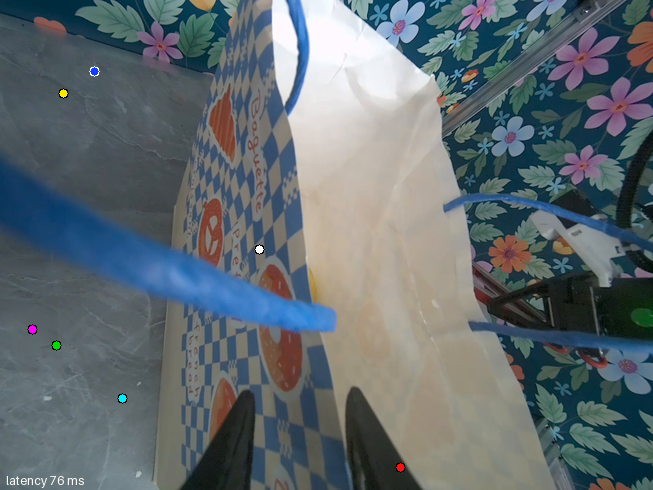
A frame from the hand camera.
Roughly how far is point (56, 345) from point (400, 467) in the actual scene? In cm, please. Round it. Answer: About 32cm apart.
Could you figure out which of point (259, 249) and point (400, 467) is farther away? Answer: That's point (259, 249).
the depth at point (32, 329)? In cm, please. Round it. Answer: 23cm from the camera.
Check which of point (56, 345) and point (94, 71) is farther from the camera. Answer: That would be point (94, 71).
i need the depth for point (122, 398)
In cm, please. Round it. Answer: It's roughly 25cm from the lens.
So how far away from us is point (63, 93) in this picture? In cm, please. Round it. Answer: 31cm or so.
